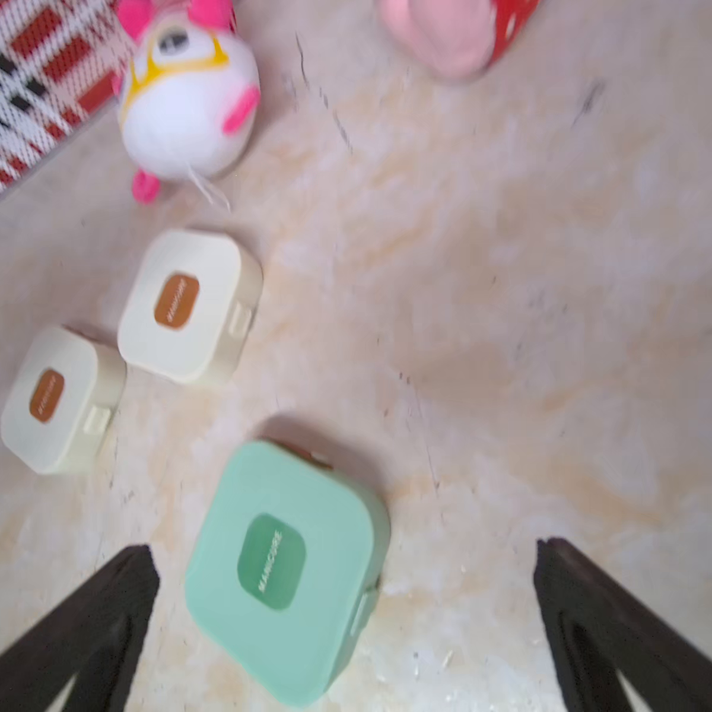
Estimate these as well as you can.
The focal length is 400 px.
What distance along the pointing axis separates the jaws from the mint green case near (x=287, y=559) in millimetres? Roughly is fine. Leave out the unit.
89
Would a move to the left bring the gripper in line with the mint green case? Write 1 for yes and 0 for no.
1
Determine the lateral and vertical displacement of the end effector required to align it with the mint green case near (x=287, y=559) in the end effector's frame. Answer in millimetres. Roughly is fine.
left: 30, down: 110
